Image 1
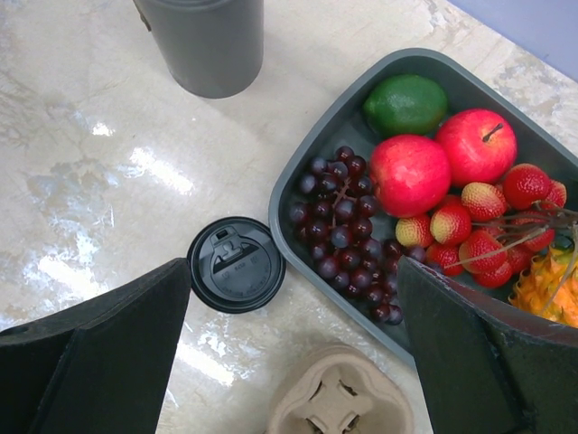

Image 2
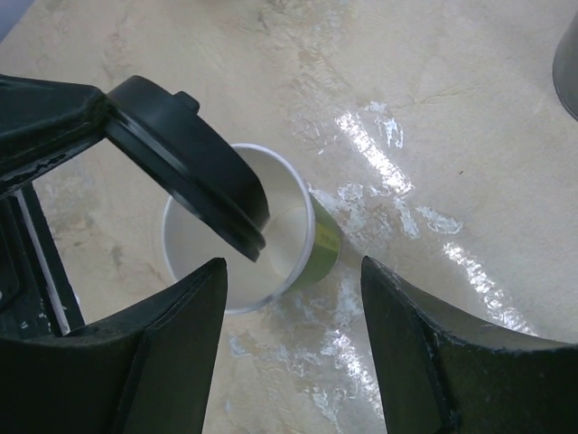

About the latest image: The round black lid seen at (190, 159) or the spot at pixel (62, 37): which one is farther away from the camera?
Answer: the spot at pixel (62, 37)
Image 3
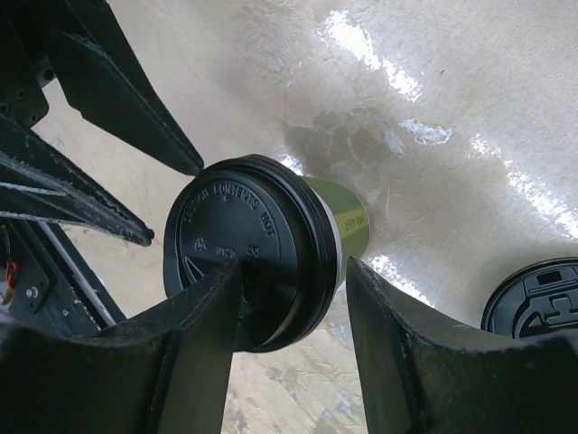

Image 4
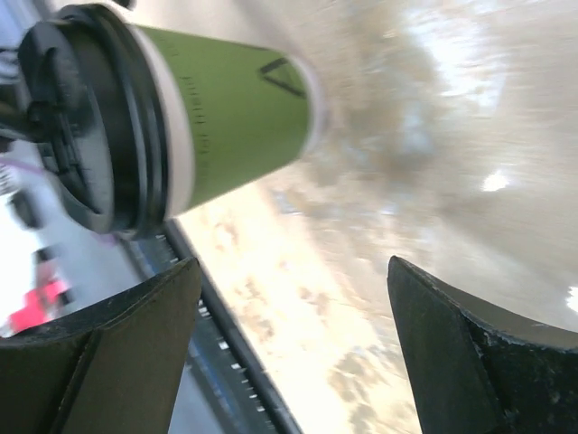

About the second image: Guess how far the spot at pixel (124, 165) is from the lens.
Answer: 37.2 centimeters
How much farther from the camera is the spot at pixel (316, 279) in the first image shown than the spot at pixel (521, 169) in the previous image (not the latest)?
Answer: 10.2 centimeters
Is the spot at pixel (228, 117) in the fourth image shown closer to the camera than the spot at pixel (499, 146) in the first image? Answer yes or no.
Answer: yes
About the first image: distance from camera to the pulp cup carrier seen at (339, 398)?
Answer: 32.5 centimeters
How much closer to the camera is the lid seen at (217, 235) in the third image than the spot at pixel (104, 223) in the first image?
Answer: 20.5 centimeters
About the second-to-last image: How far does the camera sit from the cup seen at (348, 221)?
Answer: 19.6 centimeters
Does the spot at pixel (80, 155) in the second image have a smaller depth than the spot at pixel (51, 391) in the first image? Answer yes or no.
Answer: no
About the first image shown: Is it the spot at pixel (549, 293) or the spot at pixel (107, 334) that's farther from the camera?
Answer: the spot at pixel (549, 293)
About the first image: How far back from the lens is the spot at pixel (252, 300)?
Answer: 34.3 centimeters
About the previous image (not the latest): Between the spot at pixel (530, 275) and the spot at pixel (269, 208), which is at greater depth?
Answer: the spot at pixel (530, 275)
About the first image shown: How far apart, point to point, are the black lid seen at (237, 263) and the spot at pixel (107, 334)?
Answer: 26.3 centimeters
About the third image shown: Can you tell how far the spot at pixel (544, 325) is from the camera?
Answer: 19.6 centimeters
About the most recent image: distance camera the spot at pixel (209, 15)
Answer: 23.4 centimeters
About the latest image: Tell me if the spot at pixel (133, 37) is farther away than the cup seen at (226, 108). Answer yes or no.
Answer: no
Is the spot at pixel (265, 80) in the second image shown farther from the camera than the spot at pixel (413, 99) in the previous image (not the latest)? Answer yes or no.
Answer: yes
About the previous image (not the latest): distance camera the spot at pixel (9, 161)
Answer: 11.6 centimeters
